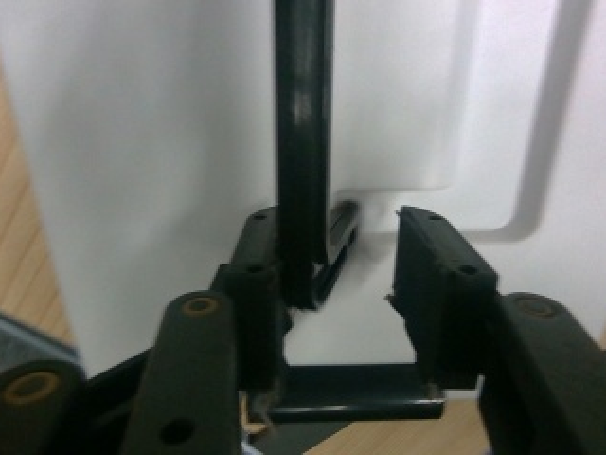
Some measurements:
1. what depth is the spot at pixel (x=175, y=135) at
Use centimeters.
10.7 cm
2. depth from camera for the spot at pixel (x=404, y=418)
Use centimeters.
13.8 cm
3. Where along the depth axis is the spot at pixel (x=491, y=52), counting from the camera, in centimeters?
10.6 cm
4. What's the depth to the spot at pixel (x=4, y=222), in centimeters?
14.1 cm
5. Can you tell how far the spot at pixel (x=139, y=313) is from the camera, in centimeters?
12.7 cm
